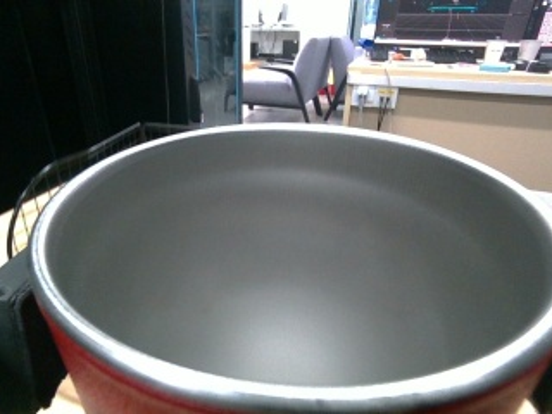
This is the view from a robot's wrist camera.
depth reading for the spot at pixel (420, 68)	1.53 m
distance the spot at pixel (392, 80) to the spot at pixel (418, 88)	0.10 m
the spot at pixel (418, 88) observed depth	1.48 m
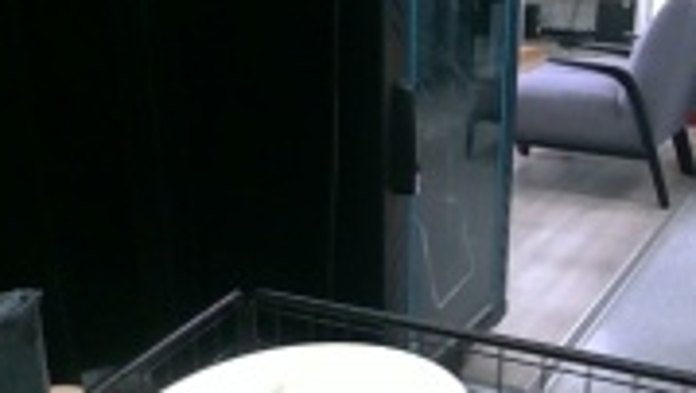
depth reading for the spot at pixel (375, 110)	1.35 m
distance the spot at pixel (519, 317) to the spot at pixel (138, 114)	1.16 m
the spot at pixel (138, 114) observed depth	1.42 m
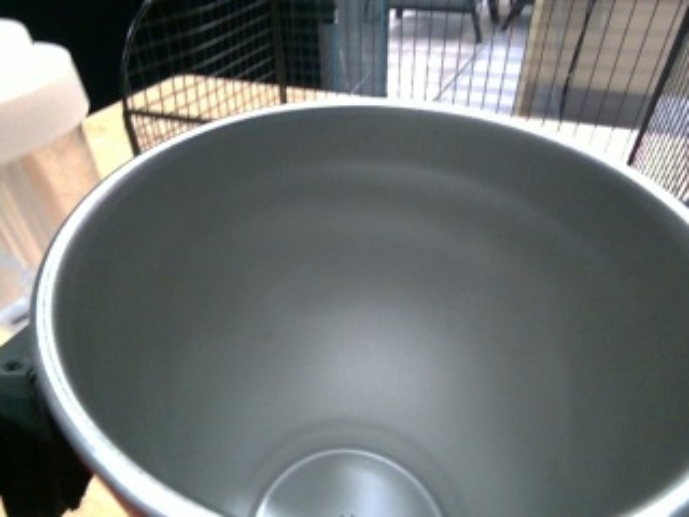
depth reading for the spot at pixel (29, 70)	0.15 m
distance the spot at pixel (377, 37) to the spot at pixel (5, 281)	2.07 m
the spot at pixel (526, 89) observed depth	1.57 m
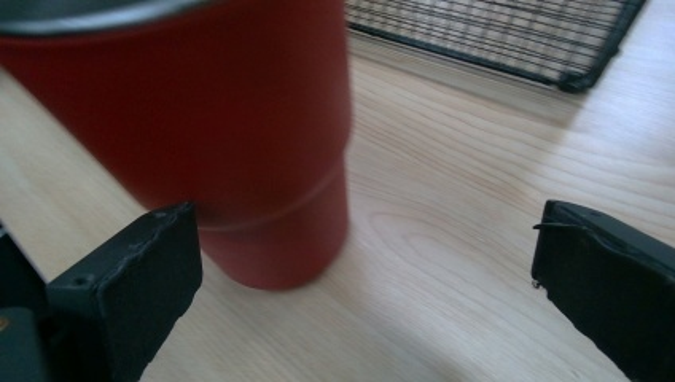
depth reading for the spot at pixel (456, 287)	0.15 m
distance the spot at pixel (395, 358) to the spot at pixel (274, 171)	0.09 m
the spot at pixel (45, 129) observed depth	0.27 m
